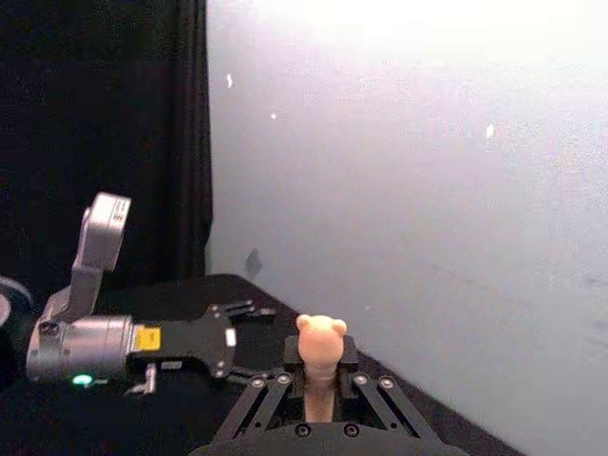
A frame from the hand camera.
Q: From where the camera stands, is the point at (337, 36) or the point at (496, 170) closer?
A: The point at (496, 170).
Q: Along the viewing direction, how far away is the point at (449, 234)?
A: Roughly 482 millimeters.
Q: How far is the point at (85, 30) from where the picture was taken?
A: Roughly 788 millimeters.
Q: What distance is the point at (457, 246) from the camera at?
A: Roughly 475 millimeters.
Q: Length of the straight line joining the point at (85, 30) and the point at (496, 170)?
A: Roughly 851 millimeters.
Q: Next, the distance between the point at (337, 36) and the point at (449, 234).
A: Roughly 360 millimeters.
